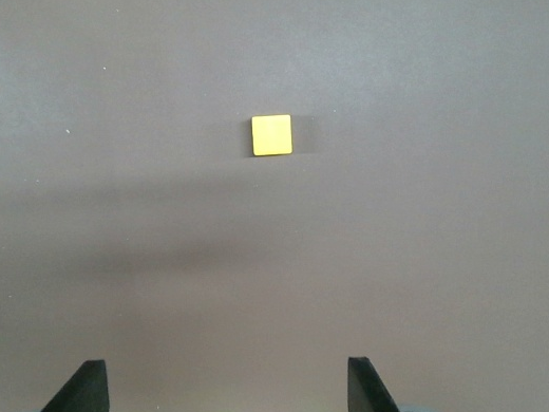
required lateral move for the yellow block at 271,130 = right
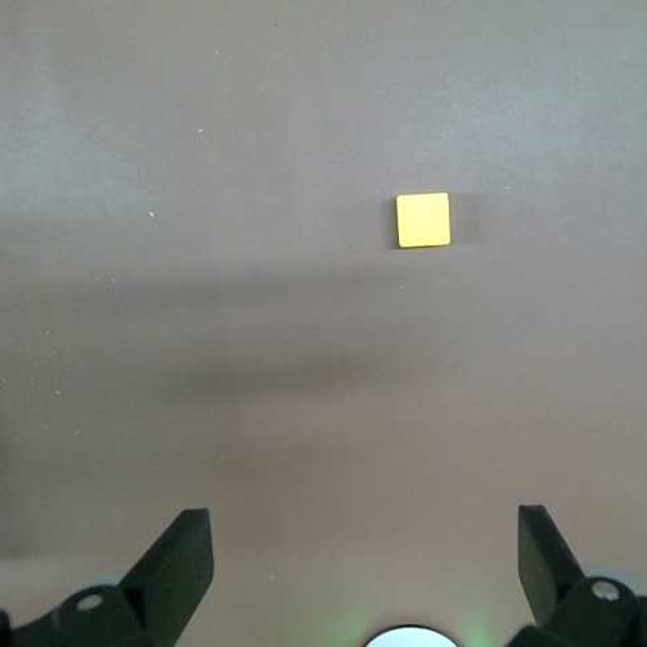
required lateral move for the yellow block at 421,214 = right
